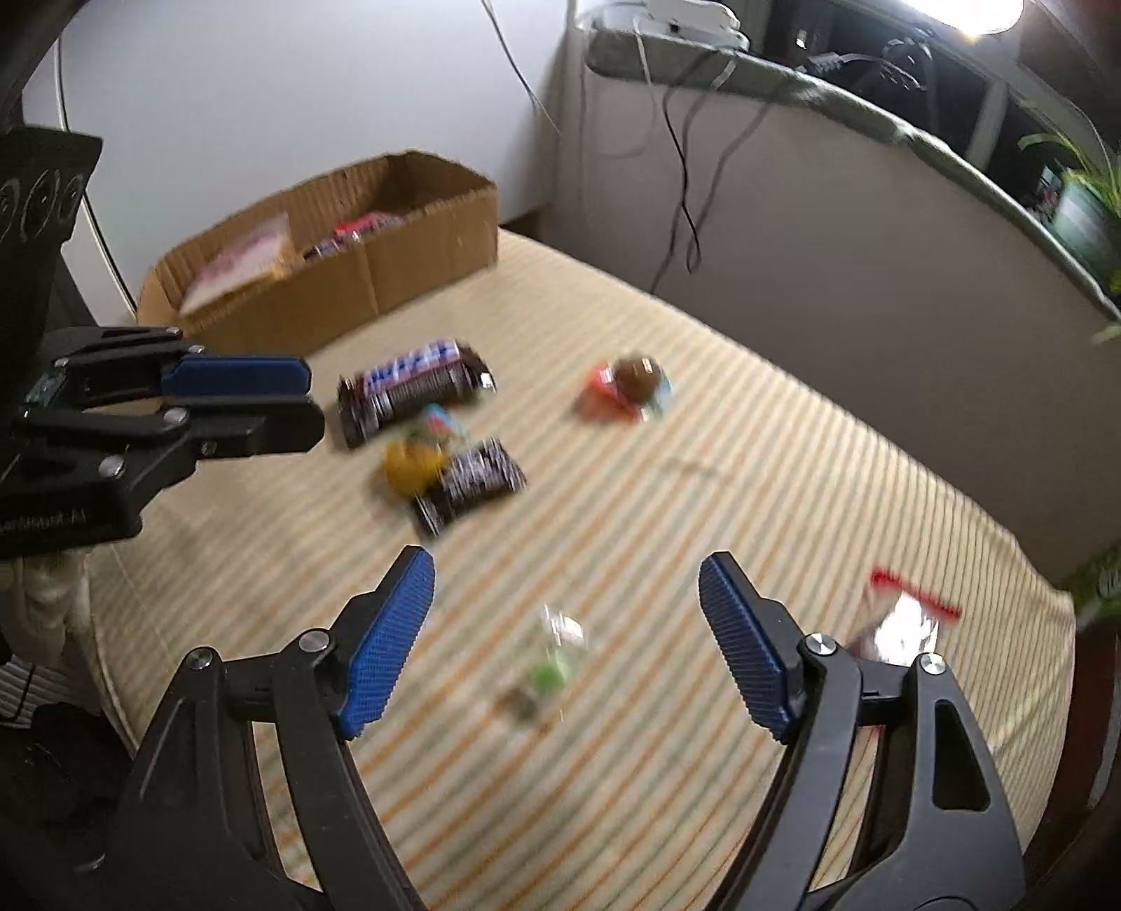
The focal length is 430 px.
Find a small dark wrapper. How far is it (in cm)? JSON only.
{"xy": [484, 472], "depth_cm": 18.8}
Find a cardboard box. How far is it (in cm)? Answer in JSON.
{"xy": [445, 204], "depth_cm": 22.6}
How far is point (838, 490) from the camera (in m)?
0.20
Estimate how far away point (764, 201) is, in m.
0.43
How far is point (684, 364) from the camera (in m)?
0.25
